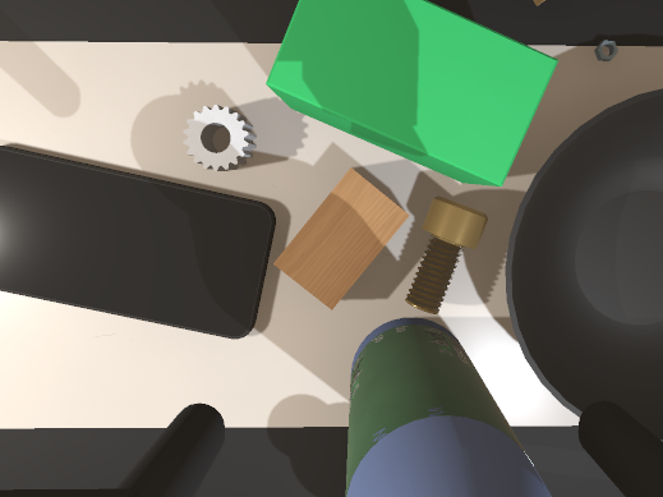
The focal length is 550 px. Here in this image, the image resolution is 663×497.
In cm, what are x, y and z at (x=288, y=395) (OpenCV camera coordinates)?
(-2.4, 8.4, 32.1)

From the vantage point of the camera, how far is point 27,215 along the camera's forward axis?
1.003ft

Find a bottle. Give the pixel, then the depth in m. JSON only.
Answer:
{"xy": [434, 446], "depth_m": 0.166}

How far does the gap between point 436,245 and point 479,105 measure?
0.09m

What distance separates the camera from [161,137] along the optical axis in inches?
11.98

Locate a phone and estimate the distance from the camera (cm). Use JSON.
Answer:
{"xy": [116, 242], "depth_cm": 30.5}

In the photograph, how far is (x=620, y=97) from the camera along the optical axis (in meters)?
0.29

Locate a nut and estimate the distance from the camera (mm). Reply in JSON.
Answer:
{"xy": [609, 46], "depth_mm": 283}

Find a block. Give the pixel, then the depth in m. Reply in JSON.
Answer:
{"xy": [341, 239], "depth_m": 0.284}

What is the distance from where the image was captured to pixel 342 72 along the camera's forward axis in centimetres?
21.2

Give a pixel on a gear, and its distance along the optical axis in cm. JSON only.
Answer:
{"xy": [206, 133], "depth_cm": 28.8}

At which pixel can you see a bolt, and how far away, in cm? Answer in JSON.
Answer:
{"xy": [443, 251], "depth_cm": 28.1}

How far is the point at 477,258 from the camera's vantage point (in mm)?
304

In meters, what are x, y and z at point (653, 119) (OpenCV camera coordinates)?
(0.161, -0.064, 0.262)

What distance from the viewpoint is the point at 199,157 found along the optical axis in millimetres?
282

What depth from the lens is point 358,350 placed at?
1.018 ft

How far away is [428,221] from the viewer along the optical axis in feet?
0.92
